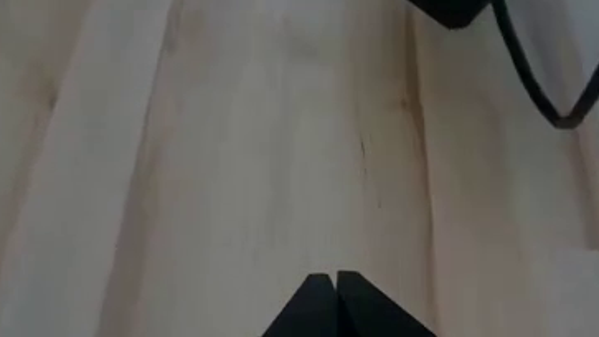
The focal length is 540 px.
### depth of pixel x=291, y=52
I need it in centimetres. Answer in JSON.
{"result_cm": 29.2}

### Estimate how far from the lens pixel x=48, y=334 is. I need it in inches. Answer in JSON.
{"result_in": 7.9}

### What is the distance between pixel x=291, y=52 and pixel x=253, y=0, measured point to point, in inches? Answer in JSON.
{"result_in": 1.7}

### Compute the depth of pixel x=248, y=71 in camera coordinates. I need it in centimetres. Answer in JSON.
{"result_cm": 28.2}

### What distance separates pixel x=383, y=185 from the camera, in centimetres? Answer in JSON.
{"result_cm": 25.3}

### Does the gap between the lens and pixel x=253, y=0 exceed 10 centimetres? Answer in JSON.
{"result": true}

